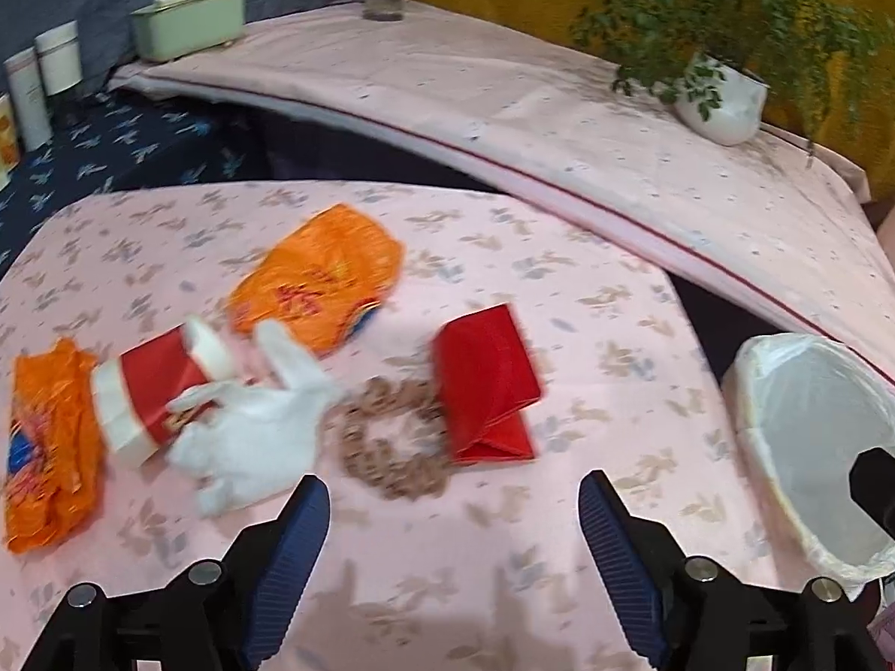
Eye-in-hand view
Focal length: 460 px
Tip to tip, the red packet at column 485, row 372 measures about 9.0 centimeters.
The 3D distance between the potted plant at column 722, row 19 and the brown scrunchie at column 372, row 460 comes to 85.6 centimeters.
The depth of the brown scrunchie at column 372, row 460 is 23.7 centimeters.
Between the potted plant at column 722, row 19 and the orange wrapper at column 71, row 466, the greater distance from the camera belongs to the potted plant.
